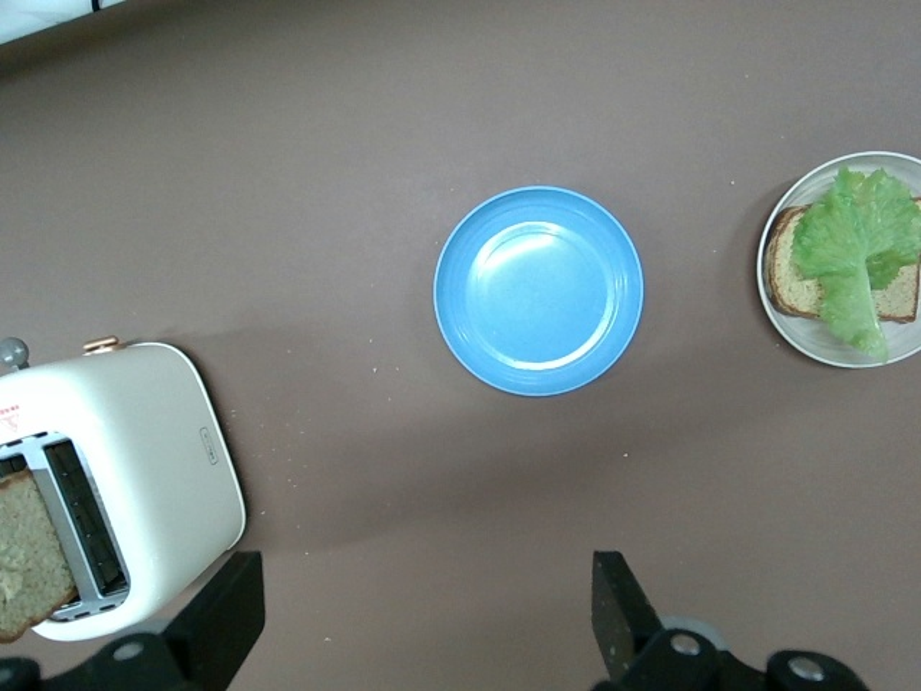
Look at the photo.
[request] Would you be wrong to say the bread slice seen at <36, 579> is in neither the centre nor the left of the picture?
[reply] yes
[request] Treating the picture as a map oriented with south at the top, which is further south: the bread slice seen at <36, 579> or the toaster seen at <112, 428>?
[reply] the toaster
